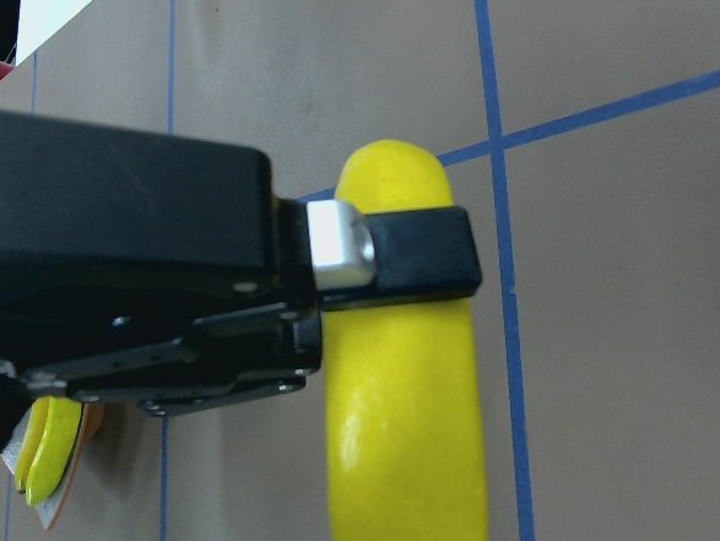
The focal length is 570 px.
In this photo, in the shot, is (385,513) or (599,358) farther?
(599,358)

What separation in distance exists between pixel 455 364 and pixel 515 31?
337 millimetres

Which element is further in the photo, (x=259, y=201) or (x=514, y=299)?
(x=514, y=299)

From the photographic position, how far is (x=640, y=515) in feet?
1.031

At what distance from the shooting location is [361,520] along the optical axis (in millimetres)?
120

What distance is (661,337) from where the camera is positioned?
0.317 meters

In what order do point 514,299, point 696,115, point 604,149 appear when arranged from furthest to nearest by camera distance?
point 514,299 > point 604,149 > point 696,115

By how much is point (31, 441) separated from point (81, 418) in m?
0.075

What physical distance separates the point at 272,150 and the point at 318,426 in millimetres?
260

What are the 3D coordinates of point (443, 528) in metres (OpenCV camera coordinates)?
(0.017, 0.054, 0.118)

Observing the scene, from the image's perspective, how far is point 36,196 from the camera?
0.098 m

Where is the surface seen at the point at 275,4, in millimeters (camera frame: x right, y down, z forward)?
(-84, -265, 563)

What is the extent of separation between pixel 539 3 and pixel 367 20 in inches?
6.11

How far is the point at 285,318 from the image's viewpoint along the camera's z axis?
127mm

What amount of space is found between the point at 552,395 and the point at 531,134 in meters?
0.171

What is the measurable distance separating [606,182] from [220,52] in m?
0.445

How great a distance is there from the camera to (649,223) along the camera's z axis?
0.327 meters

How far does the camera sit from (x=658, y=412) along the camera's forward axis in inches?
12.38

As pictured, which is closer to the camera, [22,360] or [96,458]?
[22,360]

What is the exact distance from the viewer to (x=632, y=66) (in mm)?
342

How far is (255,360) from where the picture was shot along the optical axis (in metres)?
0.155

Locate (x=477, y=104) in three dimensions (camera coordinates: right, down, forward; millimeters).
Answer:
(85, -119, 407)

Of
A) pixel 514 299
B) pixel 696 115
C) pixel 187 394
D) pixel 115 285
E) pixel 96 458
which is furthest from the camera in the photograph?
pixel 96 458
